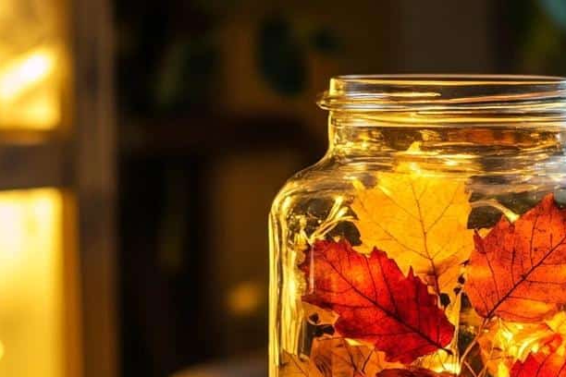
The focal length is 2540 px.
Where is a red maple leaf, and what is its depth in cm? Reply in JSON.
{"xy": [375, 300], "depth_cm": 100.3}
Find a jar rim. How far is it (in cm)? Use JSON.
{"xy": [463, 96], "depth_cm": 102.9}
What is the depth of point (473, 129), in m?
1.037
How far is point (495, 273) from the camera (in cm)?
100.8
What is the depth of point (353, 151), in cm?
106.4
